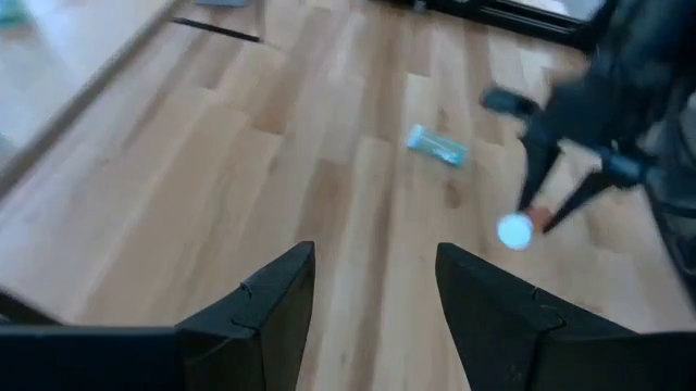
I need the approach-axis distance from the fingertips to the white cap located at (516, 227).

237mm

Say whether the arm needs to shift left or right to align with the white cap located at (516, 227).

right

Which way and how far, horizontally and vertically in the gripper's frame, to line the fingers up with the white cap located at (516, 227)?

right 161mm, down 98mm

